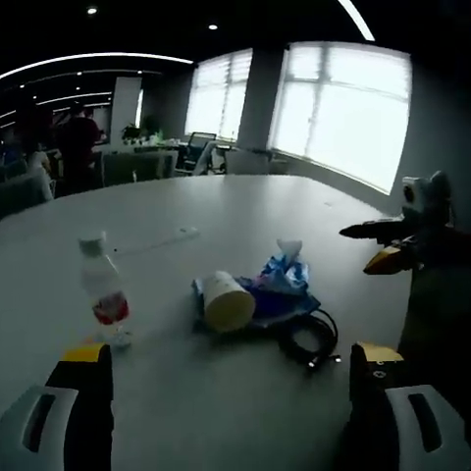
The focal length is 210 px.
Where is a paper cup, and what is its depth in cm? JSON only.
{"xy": [228, 304], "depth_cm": 28.1}
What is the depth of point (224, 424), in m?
0.178
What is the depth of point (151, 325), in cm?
28.3
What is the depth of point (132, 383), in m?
0.199
